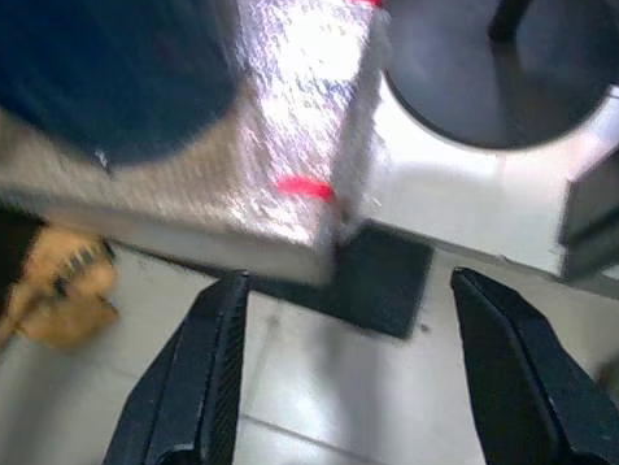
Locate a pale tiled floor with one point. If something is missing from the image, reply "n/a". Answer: (x=312, y=394)
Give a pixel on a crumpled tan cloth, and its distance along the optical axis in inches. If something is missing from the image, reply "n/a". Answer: (x=59, y=294), 28.8 inches
